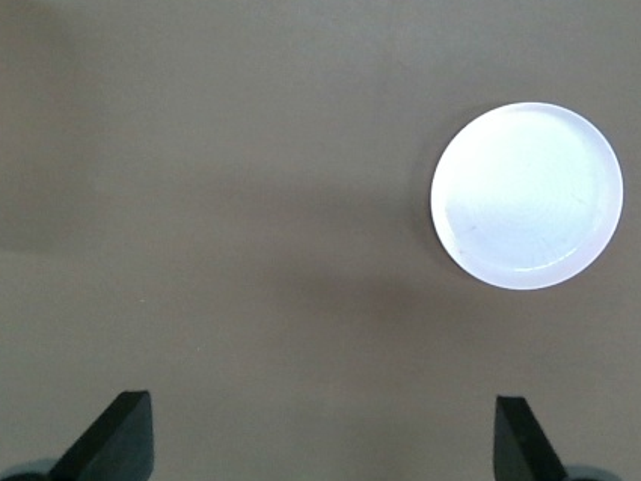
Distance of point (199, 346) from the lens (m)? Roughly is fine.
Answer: 0.65
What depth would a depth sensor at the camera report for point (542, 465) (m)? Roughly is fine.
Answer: 0.12
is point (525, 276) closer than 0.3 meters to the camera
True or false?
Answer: False
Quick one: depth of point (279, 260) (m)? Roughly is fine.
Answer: 0.61
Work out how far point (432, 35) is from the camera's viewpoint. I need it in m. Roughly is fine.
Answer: 0.54
